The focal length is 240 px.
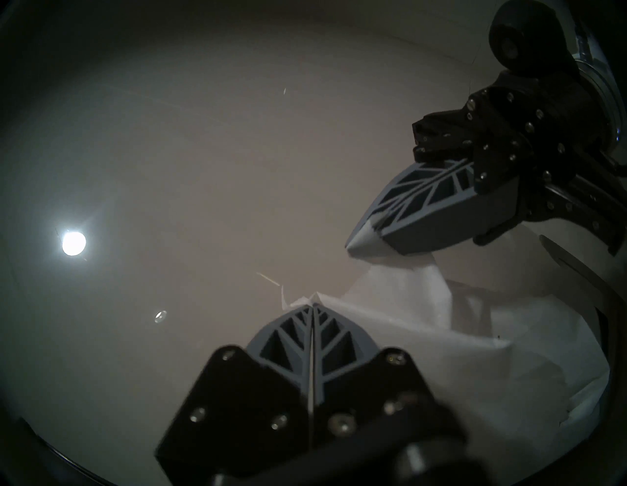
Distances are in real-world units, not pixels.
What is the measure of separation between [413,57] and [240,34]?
20.17 inches

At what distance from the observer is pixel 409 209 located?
0.366 ft

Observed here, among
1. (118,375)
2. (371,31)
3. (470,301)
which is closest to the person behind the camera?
(118,375)

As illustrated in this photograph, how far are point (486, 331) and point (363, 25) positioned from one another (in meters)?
1.12

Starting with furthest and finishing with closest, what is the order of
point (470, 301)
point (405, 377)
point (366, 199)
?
point (366, 199), point (470, 301), point (405, 377)

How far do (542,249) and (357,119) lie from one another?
0.30 meters

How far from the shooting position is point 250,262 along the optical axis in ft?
0.64

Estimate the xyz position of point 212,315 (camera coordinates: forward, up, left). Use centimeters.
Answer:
(16.6, -5.1, 7.2)

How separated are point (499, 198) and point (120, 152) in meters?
0.37

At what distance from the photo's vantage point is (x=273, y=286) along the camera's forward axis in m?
0.18

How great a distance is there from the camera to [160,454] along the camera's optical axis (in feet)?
0.14

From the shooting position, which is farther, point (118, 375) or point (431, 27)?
point (431, 27)

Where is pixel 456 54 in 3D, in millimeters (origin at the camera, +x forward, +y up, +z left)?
(717, 691, -525)

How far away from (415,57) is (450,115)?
710mm

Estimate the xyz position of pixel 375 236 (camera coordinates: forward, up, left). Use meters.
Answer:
(0.114, 0.003, -0.030)

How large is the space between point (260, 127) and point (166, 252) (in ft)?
0.68

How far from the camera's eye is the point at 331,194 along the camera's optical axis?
247 millimetres

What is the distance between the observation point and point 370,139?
31.6cm

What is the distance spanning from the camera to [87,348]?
138 mm

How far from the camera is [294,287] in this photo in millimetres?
185

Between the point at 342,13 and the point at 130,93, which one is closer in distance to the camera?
the point at 130,93

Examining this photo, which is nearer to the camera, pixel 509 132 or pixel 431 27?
pixel 509 132

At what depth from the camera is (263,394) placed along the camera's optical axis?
6.2 cm
